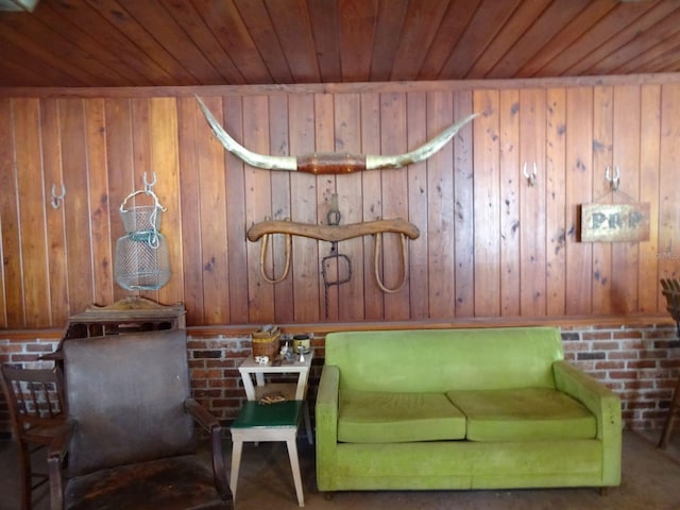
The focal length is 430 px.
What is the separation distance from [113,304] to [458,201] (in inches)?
95.2

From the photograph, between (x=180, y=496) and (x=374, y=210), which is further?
(x=374, y=210)

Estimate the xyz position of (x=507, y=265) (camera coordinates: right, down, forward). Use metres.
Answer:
(1.15, 0.07, 2.98)

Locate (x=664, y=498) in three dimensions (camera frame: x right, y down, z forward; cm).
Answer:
(166, 125, 221)

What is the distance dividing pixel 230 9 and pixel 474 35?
4.01 ft

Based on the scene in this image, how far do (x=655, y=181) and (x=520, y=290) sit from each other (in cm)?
118

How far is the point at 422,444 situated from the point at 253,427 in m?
0.86

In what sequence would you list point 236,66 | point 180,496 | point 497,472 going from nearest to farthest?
point 180,496, point 497,472, point 236,66

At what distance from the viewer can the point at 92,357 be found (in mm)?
1879

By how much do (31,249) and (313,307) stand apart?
6.35 ft

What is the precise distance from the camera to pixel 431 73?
2762 millimetres

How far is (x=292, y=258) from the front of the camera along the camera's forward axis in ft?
9.66

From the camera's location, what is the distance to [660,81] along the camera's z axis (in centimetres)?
289

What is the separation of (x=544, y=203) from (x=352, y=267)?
1387 millimetres

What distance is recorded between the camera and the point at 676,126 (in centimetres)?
294

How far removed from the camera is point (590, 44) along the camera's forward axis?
2.37 meters

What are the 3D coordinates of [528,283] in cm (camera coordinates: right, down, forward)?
(130, 19, 299)

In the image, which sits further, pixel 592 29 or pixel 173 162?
pixel 173 162

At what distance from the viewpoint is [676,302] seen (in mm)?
2633

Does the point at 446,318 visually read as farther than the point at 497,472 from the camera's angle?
Yes

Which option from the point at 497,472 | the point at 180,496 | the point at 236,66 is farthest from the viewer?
the point at 236,66

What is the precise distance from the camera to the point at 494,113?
9.62ft

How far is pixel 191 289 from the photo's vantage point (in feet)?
9.66
